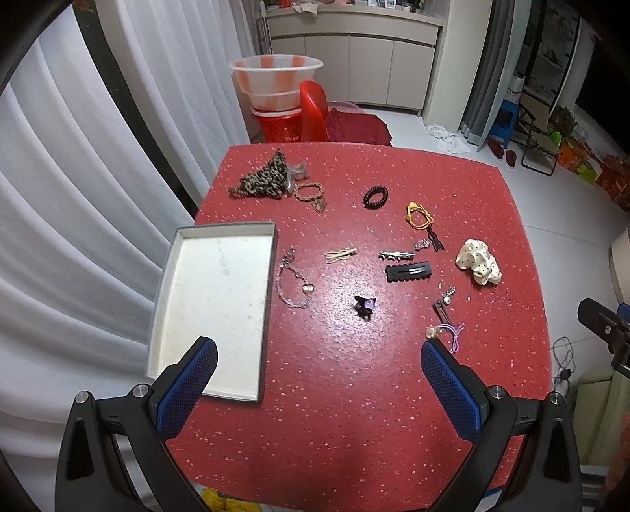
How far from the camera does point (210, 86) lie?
0.645m

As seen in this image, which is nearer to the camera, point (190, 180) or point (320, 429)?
point (320, 429)

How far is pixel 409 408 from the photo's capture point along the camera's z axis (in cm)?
30.2

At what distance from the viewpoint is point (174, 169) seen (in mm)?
641

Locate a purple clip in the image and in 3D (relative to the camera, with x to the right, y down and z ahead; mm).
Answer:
(365, 306), at (71, 56, 353)

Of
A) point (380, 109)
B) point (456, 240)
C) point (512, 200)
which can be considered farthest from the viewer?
point (380, 109)

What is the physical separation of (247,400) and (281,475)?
5.50 inches

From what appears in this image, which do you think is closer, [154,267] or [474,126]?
[154,267]

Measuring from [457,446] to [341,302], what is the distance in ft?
1.049

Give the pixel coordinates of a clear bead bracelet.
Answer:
(293, 282)

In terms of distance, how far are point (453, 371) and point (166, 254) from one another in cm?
69.3

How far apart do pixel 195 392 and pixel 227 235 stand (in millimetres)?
396

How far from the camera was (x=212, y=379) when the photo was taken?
33.2cm

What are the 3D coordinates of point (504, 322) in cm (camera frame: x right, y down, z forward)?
(34.2, 9.8, 34.2)

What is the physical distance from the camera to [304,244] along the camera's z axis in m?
0.429

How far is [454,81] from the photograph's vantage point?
1058 millimetres

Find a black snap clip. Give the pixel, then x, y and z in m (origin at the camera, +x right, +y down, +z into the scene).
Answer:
[408, 272], at (0.154, 0.006, 0.389)

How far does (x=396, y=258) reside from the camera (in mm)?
407

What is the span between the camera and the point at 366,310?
1.200ft

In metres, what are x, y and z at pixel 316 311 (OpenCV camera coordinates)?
(-0.001, 0.067, 0.376)
